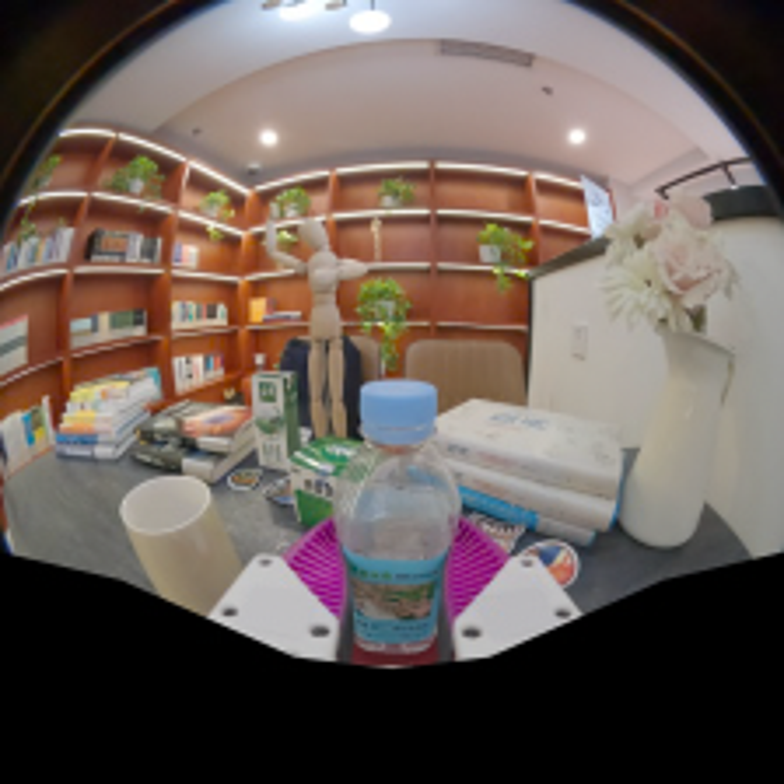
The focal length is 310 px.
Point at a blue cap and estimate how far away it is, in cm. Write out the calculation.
Location: (400, 414)
Opposite edges: (362, 411), (435, 411)
Size in pixels = 435 - 362 = 73 px
Real size ~ 2.7 cm
Depth = focal length * real size / size in pixels = 310 * 2.7 / 73 = 11.5 cm
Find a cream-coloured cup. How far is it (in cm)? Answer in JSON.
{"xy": [176, 540], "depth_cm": 13.3}
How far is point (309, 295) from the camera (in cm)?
241.4
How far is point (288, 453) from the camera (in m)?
0.387
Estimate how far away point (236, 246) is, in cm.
235.7
